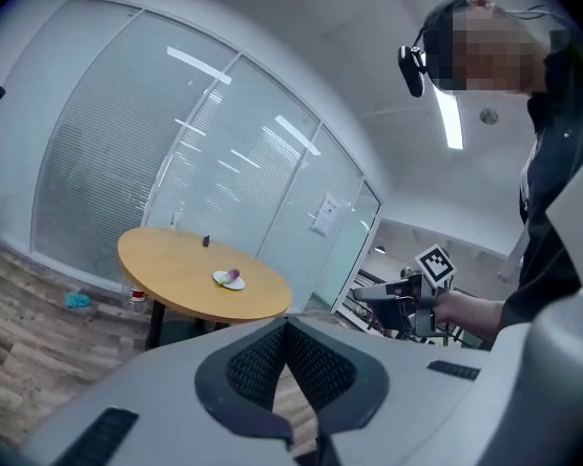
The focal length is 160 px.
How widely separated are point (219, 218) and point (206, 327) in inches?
37.76

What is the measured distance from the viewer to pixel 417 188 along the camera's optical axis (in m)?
2.430

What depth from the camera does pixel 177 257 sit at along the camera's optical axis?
2.122 ft

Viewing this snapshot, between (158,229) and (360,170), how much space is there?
2479 millimetres

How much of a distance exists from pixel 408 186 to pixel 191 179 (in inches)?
131.28

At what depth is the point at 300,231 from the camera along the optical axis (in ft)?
6.079

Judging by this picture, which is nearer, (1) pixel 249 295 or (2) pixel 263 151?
(1) pixel 249 295

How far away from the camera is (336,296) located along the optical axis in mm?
2735

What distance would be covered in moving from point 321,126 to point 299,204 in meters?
0.963

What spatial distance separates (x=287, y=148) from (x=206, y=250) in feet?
4.019

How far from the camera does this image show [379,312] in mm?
266

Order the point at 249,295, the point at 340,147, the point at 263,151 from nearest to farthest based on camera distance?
the point at 249,295
the point at 263,151
the point at 340,147

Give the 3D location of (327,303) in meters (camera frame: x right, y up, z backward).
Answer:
(0.656, -1.282, -2.704)

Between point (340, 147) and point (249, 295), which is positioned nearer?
point (249, 295)

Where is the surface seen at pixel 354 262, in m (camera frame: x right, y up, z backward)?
(1.142, -0.536, -2.755)

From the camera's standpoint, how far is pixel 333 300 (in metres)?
2.716

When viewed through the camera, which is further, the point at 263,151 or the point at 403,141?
the point at 403,141

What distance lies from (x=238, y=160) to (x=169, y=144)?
0.577 m

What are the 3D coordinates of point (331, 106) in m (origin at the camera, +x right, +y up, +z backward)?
(0.504, 1.558, -1.650)

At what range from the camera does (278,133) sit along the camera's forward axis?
1.411 meters

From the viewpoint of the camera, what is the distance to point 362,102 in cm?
181.4

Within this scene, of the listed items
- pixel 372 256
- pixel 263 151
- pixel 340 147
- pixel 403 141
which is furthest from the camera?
pixel 372 256

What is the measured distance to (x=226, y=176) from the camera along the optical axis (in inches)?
49.35
